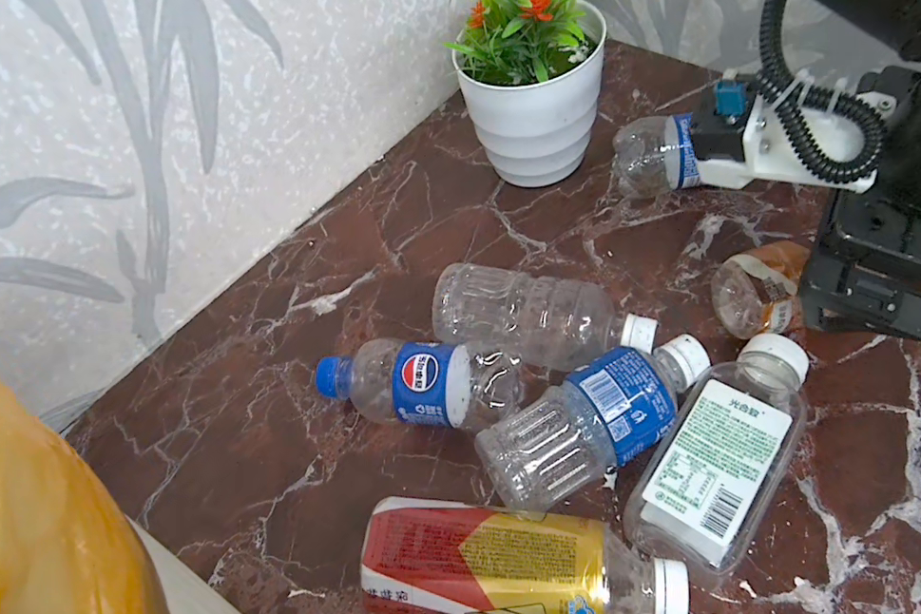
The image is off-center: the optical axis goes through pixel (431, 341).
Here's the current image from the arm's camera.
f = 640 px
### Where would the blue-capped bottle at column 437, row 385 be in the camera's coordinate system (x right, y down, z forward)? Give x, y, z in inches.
(0.2, 1.0, 17.6)

